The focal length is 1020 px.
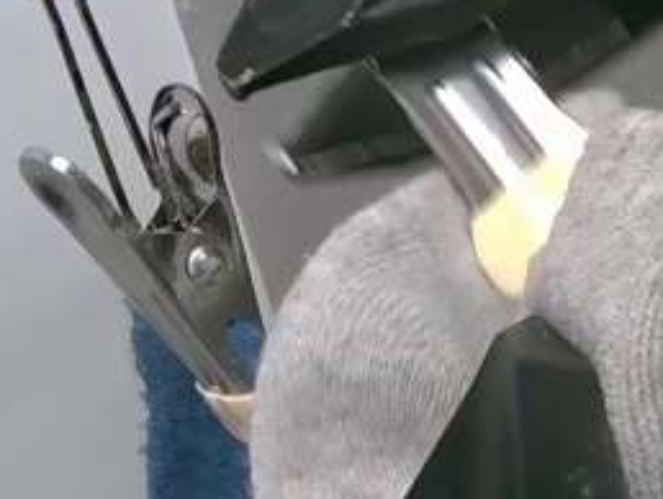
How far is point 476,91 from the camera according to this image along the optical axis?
117 mm

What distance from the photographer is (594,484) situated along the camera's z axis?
0.206 feet

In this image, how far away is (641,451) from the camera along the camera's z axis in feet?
0.224

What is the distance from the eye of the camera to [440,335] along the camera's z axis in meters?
0.105

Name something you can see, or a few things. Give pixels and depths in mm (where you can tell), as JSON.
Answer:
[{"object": "empty clip", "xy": [158, 261]}, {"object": "metal clip", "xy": [486, 140], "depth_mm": 115}, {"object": "light grey sock", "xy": [358, 389], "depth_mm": 105}]

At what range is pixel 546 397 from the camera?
0.069 m

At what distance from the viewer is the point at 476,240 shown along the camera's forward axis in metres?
0.114

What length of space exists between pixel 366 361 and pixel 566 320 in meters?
0.029

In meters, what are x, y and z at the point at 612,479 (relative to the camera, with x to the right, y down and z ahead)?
(0.018, 0.015, 0.064)

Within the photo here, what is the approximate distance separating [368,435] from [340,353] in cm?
1.1

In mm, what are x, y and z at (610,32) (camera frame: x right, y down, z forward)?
(36, -28, 133)

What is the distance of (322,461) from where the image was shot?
10.5cm

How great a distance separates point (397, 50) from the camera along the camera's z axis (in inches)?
4.71
